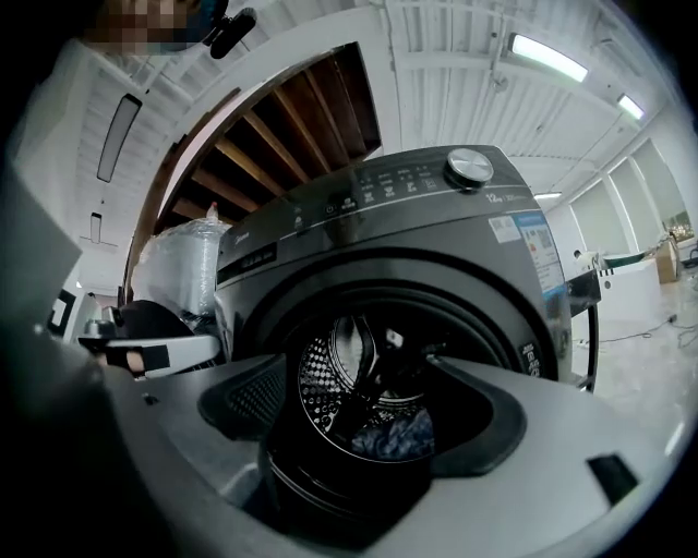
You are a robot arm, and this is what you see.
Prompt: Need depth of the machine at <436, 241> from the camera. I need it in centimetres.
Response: I'd estimate 16.8 centimetres.

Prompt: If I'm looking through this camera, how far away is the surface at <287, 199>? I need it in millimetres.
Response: 242 millimetres or so.

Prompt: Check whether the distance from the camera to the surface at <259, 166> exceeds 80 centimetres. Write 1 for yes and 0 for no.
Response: 1

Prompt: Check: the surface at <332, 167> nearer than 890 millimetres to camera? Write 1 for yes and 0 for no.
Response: 0

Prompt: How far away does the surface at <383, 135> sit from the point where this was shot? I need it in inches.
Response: Close to 56.9 inches.

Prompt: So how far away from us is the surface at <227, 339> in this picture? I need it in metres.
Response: It's roughly 0.241 metres from the lens.

